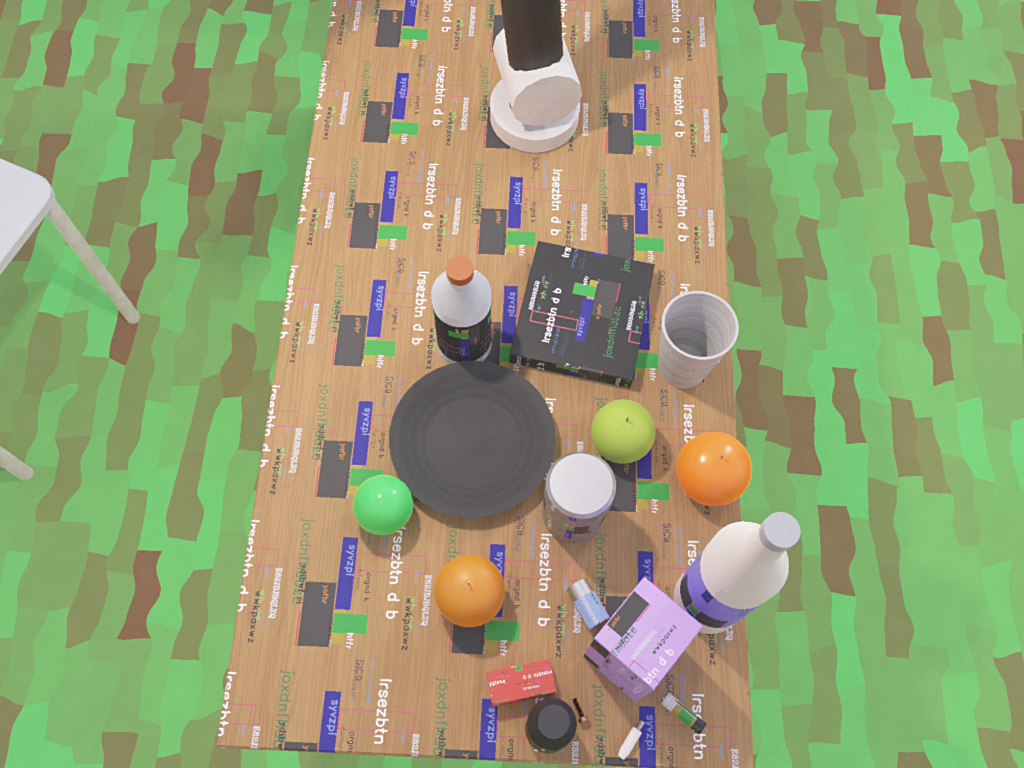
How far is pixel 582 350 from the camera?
3.801 ft

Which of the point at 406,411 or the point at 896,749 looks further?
the point at 896,749

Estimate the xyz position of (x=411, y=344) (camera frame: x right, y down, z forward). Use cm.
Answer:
(-12.4, -4.9, 118.6)

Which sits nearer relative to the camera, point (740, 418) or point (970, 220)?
point (740, 418)

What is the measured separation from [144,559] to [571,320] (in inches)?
42.86

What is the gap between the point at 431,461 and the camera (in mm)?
1122

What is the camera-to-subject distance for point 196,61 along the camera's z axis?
7.547ft

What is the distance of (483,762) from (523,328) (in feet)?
2.965

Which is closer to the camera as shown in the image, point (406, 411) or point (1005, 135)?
point (406, 411)

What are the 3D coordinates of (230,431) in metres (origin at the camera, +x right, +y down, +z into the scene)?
(-0.567, 0.096, 1.928)

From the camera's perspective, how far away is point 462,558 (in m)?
1.023

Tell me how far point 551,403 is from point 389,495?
236 mm

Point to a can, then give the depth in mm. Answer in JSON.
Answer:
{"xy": [577, 496], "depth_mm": 998}

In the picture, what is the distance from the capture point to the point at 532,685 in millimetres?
1006

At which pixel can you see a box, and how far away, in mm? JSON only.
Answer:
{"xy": [642, 640], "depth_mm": 922}

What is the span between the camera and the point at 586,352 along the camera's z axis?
3.798ft

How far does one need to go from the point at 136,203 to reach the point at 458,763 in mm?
1380

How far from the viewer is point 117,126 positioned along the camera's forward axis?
2221mm

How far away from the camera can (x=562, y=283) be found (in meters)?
1.195
